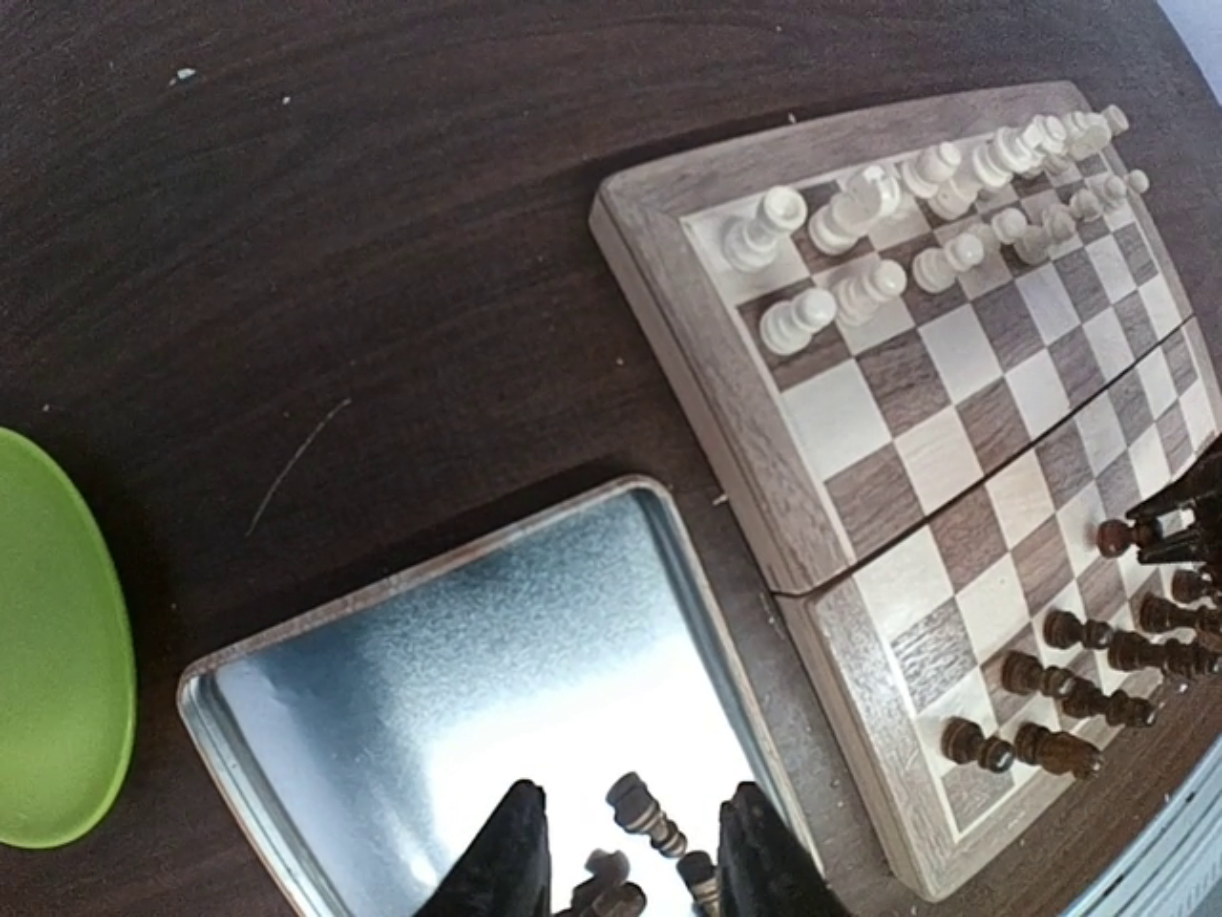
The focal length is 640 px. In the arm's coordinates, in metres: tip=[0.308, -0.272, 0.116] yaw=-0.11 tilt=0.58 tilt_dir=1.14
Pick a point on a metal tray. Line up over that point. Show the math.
Metal tray: pixel (554, 654)
Where the gripper would land: (565, 684)
Offset right in the picture ≈ -0.003 m
Offset up in the picture ≈ 0.010 m
Picture right, in the arm's axes = (cos(yaw), sin(yaw)) = (cos(-0.11), sin(-0.11)) = (0.994, -0.110)
Picture up, in the arm's axes = (-sin(yaw), cos(yaw)) = (0.110, 0.994)
Move = offset right · picture right + offset up · picture up = -0.003 · (0.994, -0.110) + 0.010 · (0.110, 0.994) = (-0.002, 0.010) m
Goal = tip + move = (0.308, -0.272) + (-0.002, 0.010) = (0.306, -0.262) m
Distance to move = √((-0.002)² + 0.010²) = 0.010 m
Lined up before the move (within 0.02 m)? 0.010 < 0.02, so yes
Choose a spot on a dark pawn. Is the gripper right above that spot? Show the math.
Dark pawn: pixel (965, 744)
Where the gripper would land: (565, 684)
Offset right in the picture ≈ 0.131 m
Offset up in the picture ≈ -0.025 m
Picture right, in the arm's axes = (cos(yaw), sin(yaw)) = (cos(-0.11), sin(-0.11)) = (0.994, -0.110)
Picture up, in the arm's axes = (-sin(yaw), cos(yaw)) = (0.110, 0.994)
Move = offset right · picture right + offset up · picture up = 0.131 · (0.994, -0.110) + (-0.025) · (0.110, 0.994) = (0.127, -0.039) m
Goal = tip + move = (0.308, -0.272) + (0.127, -0.039) = (0.435, -0.311) m
Distance to move = √(0.127² + (-0.039)²) = 0.133 m
Lined up (within 0.02 m)? 0.133 ≥ 0.02, so no
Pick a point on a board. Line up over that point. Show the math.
Board: pixel (923, 469)
Where the gripper would land: (565, 684)
Offset right in the picture ≈ 0.114 m
Offset up in the picture ≈ 0.069 m
Picture right, in the arm's axes = (cos(yaw), sin(yaw)) = (cos(-0.11), sin(-0.11)) = (0.994, -0.110)
Picture up, in the arm's axes = (-sin(yaw), cos(yaw)) = (0.110, 0.994)
Move = offset right · picture right + offset up · picture up = 0.114 · (0.994, -0.110) + 0.069 · (0.110, 0.994) = (0.121, 0.056) m
Goal = tip + move = (0.308, -0.272) + (0.121, 0.056) = (0.429, -0.216) m
Distance to move = √(0.121² + 0.056²) = 0.133 m
Lined up before the move (within 0.02 m)? 0.133 ≥ 0.02, so no
